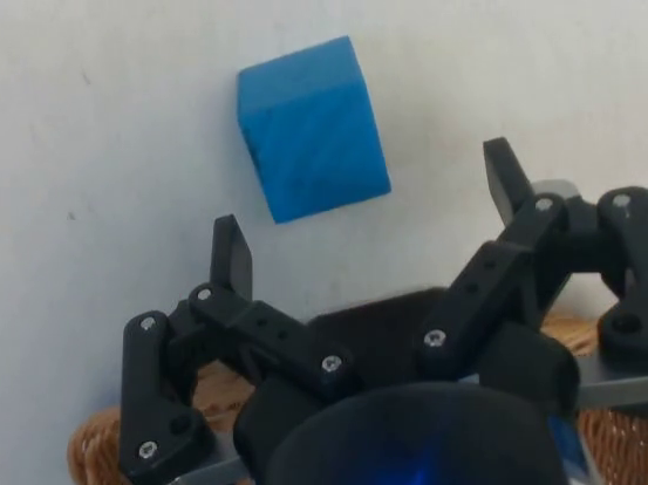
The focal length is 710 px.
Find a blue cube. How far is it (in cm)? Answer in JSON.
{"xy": [314, 128], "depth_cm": 26.1}
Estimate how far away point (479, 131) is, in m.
0.319
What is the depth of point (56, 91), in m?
0.309
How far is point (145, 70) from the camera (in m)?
0.303
